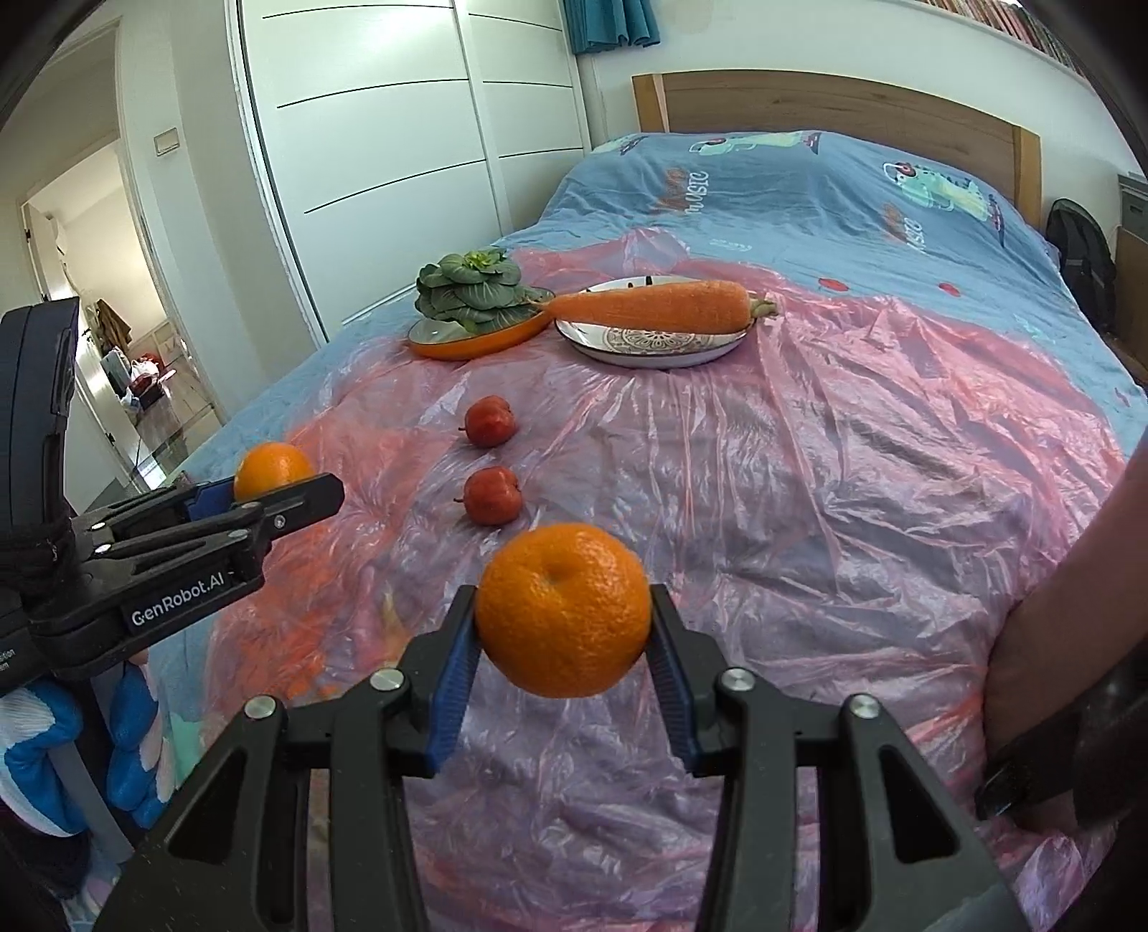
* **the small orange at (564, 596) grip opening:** 42 mm
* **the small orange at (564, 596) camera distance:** 95 mm
